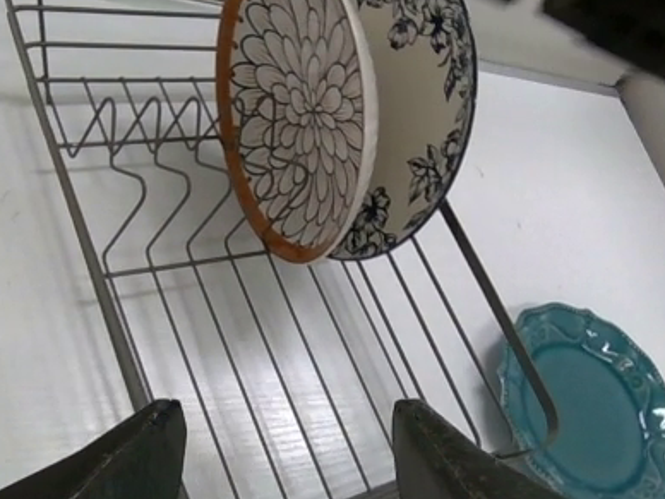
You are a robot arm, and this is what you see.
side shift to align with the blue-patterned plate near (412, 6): Right: 2.8 inches
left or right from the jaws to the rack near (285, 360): Left
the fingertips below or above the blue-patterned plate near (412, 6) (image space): Below
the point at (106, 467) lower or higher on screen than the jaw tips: Lower
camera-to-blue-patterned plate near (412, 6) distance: 17.0 inches
